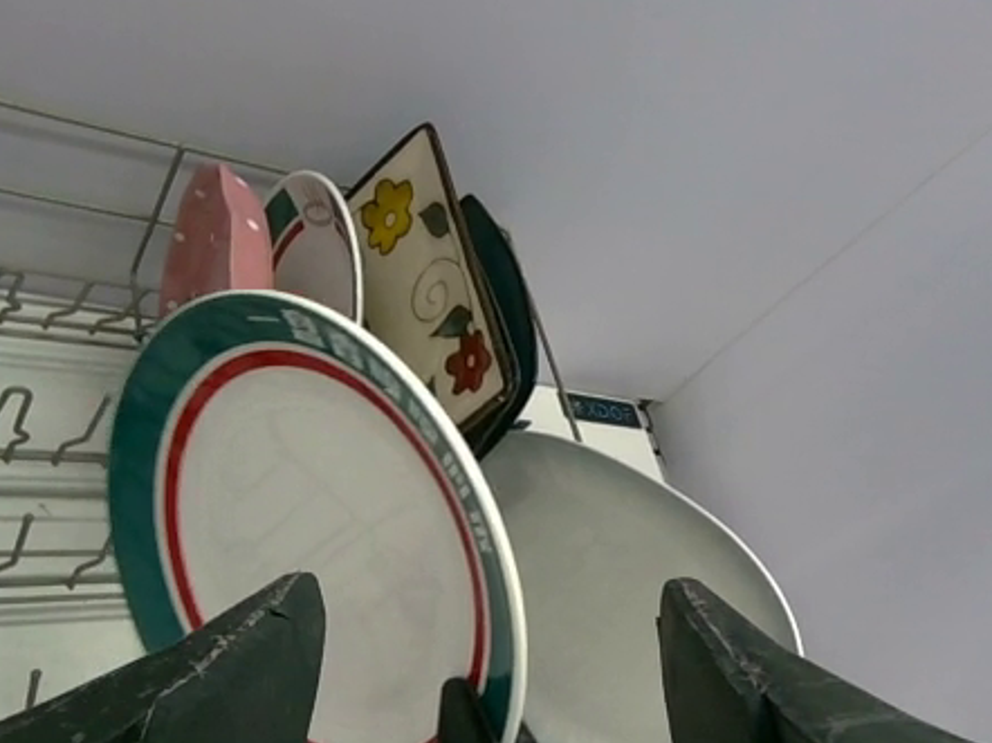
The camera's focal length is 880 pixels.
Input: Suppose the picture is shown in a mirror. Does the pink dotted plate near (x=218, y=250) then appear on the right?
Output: Yes
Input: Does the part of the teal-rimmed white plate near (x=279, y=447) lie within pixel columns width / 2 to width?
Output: No
